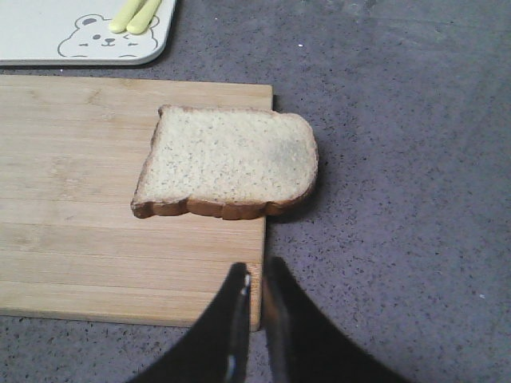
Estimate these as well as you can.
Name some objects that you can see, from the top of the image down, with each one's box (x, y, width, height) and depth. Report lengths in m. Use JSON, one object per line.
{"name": "white bear cutting board", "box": [0, 0, 176, 65], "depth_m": 0.479}
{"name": "wooden cutting board", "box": [0, 76, 272, 253], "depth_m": 0.344}
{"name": "bread slice", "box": [131, 105, 187, 114], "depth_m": 0.313}

